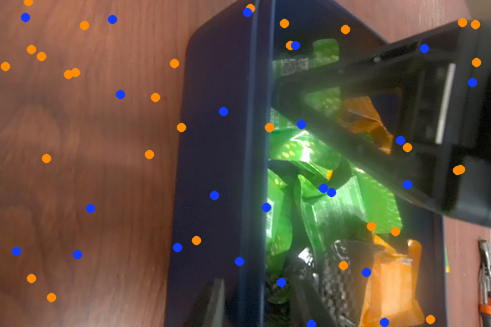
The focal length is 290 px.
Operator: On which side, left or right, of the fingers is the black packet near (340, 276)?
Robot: right
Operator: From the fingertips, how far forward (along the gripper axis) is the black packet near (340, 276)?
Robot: 0.049 metres
